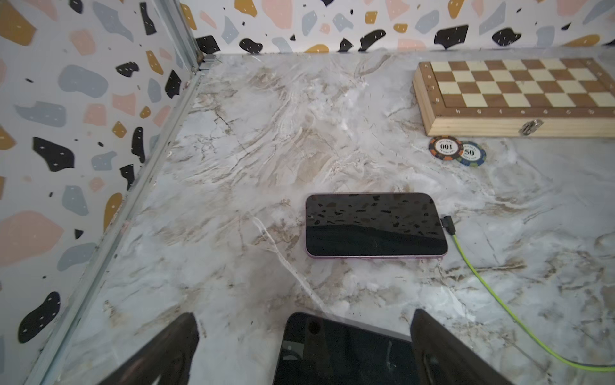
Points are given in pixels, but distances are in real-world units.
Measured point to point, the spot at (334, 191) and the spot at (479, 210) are sixteen centimetres apart.
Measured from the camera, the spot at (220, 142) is thirty-two centimetres away.
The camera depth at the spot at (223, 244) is twenty-four centimetres.
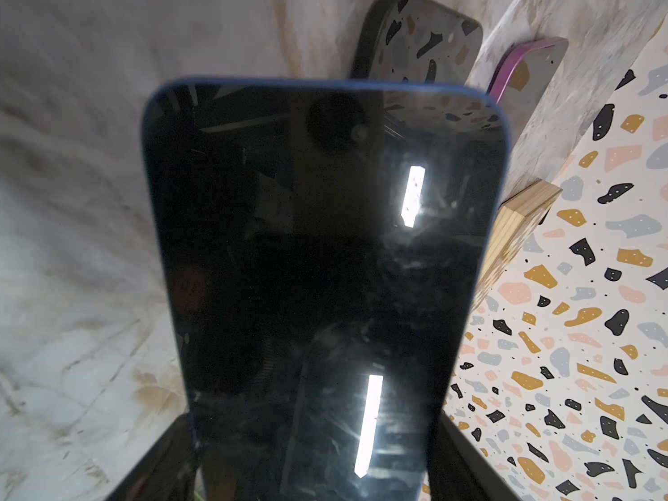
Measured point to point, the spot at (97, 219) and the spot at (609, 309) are seventy-two centimetres apart.
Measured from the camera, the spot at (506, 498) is six centimetres away.
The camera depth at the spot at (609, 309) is fifty-five centimetres.
